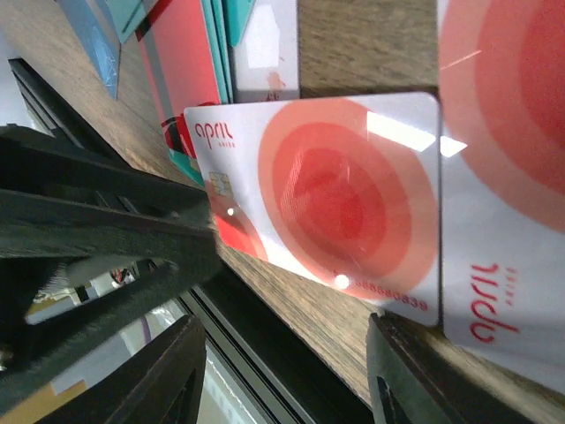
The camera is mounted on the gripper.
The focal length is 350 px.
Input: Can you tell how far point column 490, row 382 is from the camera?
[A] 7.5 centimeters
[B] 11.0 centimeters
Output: [A] 7.5 centimeters
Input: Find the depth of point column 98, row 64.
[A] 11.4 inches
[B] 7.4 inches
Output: [B] 7.4 inches
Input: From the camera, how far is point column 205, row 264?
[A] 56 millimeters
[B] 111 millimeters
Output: [B] 111 millimeters
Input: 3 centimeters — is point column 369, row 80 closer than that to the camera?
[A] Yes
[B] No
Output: [B] No
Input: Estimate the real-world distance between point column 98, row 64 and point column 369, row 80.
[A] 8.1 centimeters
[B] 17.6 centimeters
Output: [B] 17.6 centimeters
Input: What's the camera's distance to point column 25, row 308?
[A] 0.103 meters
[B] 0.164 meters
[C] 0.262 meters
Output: [A] 0.103 meters
